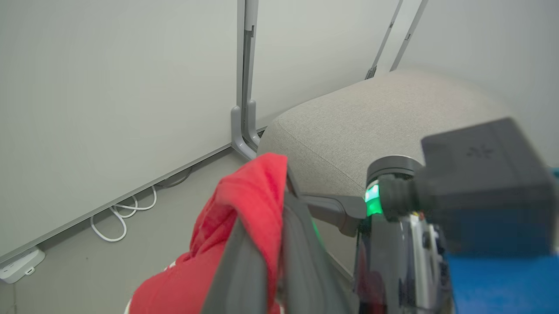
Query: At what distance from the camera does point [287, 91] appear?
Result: About 94.7 cm
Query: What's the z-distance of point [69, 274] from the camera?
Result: About 52.1 cm
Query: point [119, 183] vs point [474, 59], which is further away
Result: Point [474, 59]
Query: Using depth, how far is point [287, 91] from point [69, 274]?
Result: About 93.1 cm
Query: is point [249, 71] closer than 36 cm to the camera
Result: No
